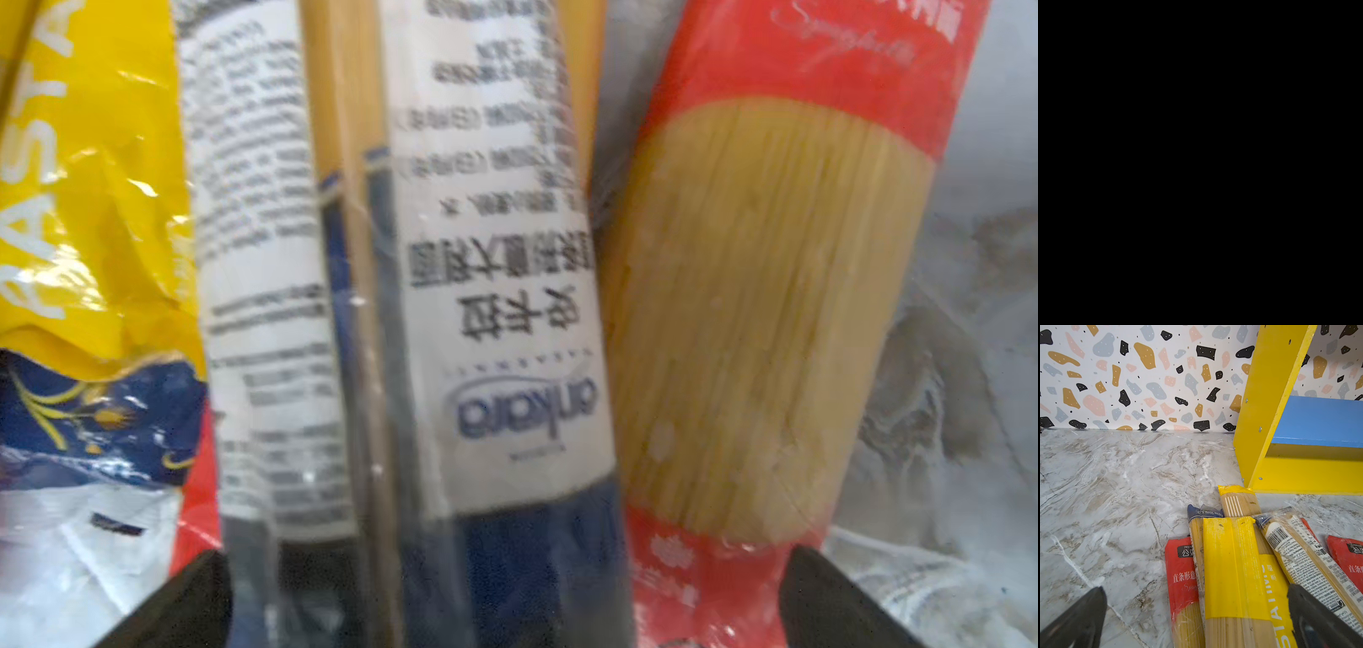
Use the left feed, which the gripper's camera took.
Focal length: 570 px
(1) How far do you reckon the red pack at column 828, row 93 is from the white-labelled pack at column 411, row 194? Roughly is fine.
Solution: 122 mm
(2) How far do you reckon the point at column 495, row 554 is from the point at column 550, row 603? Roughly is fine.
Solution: 12 mm
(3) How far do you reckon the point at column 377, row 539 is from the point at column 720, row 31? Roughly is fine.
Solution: 148 mm
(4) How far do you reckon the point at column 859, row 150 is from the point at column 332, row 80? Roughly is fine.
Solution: 135 mm
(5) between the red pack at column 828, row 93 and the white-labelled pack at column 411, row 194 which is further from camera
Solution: The red pack
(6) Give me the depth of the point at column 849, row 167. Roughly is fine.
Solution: 149 mm
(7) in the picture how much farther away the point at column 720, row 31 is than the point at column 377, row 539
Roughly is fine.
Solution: 63 mm
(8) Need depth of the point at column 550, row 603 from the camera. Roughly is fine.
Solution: 96 mm
